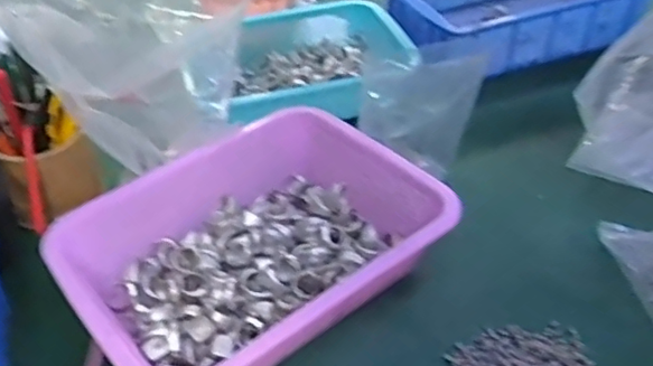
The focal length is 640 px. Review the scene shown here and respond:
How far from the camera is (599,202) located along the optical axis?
0.64 meters

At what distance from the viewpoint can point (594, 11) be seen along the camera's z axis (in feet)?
2.53

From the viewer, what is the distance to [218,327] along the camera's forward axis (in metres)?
0.51

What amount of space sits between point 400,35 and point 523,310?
35.1cm

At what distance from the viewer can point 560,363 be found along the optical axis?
1.667 ft

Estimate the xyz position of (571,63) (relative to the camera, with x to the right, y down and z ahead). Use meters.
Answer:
(0.300, -0.148, 0.830)

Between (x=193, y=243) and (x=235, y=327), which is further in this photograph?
(x=193, y=243)

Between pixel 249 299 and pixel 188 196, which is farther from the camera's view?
pixel 188 196

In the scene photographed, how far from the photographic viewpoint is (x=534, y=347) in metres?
0.52

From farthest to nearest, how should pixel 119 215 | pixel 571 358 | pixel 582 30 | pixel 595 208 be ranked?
pixel 582 30, pixel 595 208, pixel 119 215, pixel 571 358

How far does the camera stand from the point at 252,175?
0.66 meters

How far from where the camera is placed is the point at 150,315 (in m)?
0.52

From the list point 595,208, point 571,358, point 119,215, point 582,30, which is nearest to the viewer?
point 571,358

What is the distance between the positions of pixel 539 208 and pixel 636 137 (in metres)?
0.13

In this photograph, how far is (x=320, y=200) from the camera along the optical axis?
614 millimetres

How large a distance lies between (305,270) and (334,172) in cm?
12.7

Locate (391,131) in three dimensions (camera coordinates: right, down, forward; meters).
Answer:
(0.061, -0.049, 0.622)

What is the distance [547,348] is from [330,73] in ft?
1.41

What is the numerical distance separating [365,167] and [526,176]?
0.17 metres

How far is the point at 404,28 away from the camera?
811 mm

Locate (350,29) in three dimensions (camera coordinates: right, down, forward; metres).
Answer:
(0.029, -0.199, 0.842)

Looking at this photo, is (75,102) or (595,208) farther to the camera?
(595,208)

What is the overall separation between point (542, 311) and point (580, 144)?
20.0 centimetres
